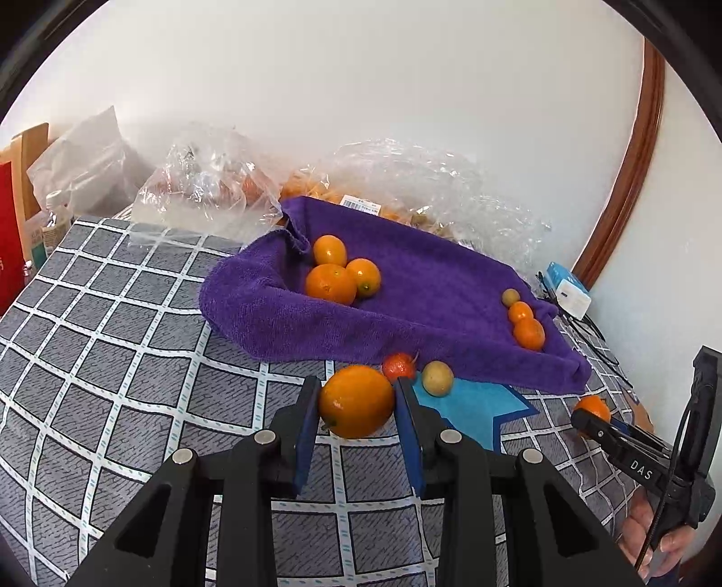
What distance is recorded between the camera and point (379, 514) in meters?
0.113

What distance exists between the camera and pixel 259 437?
7.3 cm

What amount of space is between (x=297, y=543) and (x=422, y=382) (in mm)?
134

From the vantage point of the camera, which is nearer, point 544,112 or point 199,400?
point 199,400

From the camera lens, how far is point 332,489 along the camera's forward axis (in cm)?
11.8

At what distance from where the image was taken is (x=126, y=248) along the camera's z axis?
18.5cm

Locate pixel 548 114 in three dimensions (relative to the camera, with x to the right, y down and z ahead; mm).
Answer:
(399, -413, 357)

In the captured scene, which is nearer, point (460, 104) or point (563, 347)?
point (563, 347)

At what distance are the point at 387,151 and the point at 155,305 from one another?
36.6 centimetres

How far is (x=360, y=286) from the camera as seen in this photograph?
9.02 inches

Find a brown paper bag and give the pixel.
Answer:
(27, 149)

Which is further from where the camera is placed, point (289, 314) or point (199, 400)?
point (289, 314)

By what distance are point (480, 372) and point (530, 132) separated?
0.516 meters

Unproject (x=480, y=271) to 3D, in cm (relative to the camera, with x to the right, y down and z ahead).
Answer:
(18.1, -6.2, 37.4)

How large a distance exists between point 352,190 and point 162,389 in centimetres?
36.6

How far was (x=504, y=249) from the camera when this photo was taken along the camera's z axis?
0.459m

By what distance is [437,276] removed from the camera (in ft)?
1.103

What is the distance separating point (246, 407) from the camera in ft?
0.455
